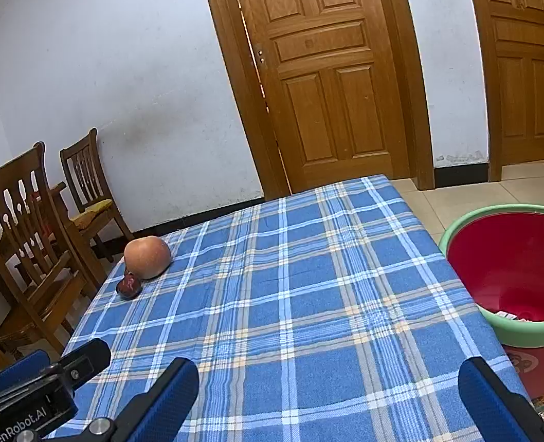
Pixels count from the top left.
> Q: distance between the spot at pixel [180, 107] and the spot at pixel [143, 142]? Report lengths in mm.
~326 mm
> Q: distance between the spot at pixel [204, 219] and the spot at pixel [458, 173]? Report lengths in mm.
~1577 mm
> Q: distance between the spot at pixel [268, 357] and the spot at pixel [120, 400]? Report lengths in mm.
~176 mm
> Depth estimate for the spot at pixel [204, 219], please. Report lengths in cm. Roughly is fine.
~202 cm
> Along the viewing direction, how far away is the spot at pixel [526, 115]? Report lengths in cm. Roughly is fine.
~153 cm
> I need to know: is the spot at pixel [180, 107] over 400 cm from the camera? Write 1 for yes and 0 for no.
0
